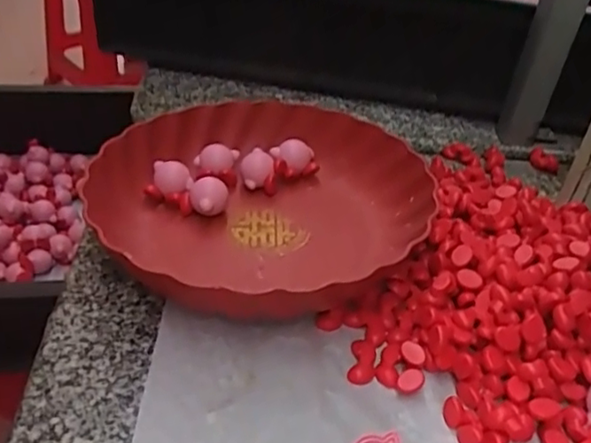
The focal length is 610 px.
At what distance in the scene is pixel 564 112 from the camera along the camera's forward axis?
23.48 inches

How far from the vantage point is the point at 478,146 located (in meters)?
0.60

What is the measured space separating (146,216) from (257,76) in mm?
250

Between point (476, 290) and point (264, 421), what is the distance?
16.4cm

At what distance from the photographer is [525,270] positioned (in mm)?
407

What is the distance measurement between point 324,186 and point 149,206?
14.7 centimetres

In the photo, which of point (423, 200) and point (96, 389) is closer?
point (96, 389)

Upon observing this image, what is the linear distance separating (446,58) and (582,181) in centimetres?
25.2

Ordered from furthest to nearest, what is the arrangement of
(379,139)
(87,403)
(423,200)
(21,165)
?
(21,165) > (379,139) > (423,200) > (87,403)

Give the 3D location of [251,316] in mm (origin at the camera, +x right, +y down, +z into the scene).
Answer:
(-28, 60, 386)

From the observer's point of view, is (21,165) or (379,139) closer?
(379,139)

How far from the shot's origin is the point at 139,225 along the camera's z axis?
0.46m

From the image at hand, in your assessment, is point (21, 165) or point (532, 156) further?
point (21, 165)

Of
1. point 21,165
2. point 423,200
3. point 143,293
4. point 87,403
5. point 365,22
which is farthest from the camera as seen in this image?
point 21,165

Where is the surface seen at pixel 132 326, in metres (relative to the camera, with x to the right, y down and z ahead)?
(-0.105, 0.067, 0.394)

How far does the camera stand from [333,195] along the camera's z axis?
519mm

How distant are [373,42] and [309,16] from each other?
87 millimetres

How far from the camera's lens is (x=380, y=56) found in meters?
0.63

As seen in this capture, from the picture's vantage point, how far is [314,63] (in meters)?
0.62

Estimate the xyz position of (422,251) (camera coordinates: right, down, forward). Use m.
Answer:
(0.093, 0.022, 0.450)

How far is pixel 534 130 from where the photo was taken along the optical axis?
593 millimetres

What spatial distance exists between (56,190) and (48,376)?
518 mm

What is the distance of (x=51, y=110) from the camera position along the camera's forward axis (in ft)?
3.00
